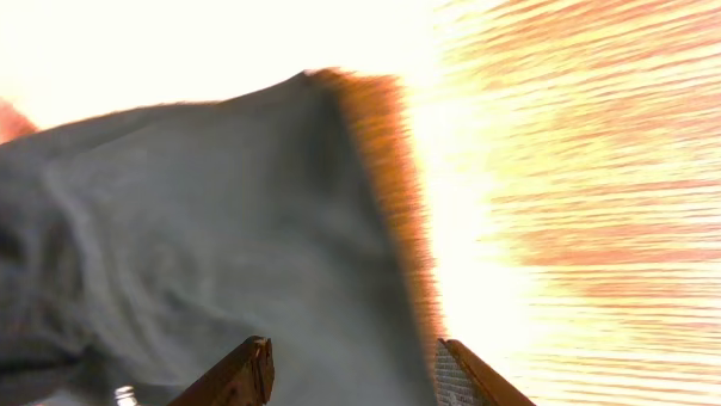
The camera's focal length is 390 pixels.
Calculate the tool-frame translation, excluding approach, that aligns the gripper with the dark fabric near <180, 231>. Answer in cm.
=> 9.3cm to the left and 2.3cm down.
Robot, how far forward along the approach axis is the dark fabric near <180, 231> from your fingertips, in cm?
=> 11.2cm.
